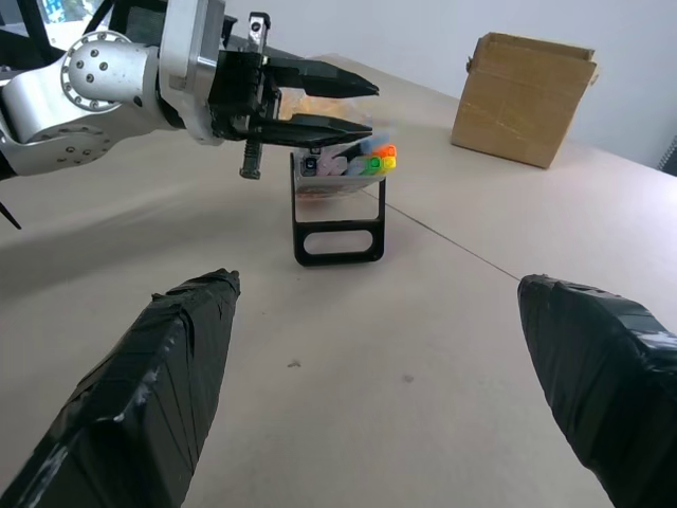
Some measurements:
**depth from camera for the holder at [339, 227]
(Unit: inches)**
12.9 inches

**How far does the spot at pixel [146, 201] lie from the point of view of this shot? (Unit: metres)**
0.392 metres

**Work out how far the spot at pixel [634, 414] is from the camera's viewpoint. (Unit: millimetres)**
61 millimetres

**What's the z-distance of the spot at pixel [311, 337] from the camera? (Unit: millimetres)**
279 millimetres

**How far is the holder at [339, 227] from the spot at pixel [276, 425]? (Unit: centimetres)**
15.7 centimetres

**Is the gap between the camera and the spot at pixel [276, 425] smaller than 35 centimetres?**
yes

